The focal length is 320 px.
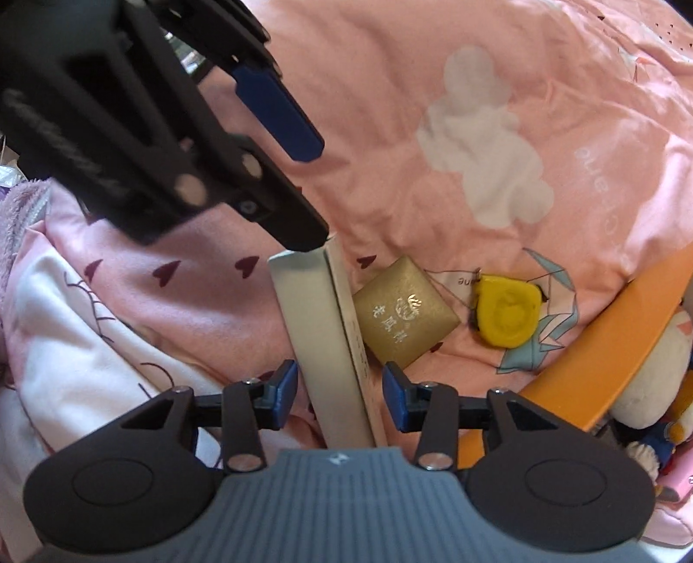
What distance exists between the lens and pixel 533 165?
222 mm

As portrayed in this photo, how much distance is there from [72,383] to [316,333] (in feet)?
0.402

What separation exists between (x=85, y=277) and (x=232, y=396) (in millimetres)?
121

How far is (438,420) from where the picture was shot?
2.90 inches

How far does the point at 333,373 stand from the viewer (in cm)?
13.8

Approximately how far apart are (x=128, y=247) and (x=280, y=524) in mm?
152

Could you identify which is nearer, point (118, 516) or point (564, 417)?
point (118, 516)

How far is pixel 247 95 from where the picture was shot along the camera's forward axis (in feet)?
0.382

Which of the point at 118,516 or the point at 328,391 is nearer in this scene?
the point at 118,516

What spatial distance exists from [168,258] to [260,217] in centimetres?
7.8

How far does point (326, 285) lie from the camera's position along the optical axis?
12.9cm

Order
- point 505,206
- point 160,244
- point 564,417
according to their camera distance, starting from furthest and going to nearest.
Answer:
point 505,206 > point 160,244 > point 564,417

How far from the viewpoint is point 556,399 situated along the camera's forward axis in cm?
13.3

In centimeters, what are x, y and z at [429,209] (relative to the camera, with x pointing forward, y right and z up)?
(22.6, 6.3, 5.9)

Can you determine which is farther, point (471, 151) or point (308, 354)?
point (471, 151)

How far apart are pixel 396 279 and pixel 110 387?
0.175 metres

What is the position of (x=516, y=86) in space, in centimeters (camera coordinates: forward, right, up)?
(21.2, 15.3, 17.9)

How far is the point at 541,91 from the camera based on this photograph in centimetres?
21.8

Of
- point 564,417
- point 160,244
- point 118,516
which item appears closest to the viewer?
point 118,516

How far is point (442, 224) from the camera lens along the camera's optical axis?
0.226 m

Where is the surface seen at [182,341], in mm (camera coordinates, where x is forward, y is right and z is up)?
(139, -75, -24)

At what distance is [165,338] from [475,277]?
0.207 meters

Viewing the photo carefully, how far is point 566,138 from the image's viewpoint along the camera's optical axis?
8.54 inches
